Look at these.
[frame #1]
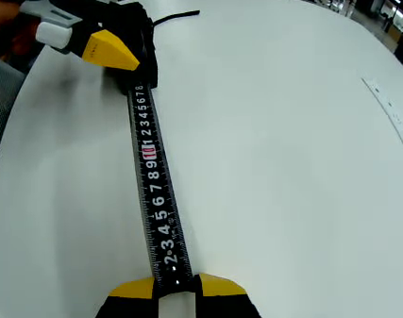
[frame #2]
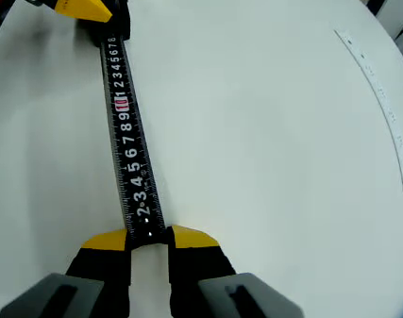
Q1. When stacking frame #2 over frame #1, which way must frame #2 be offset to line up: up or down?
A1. down

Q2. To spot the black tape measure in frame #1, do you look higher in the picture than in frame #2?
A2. no

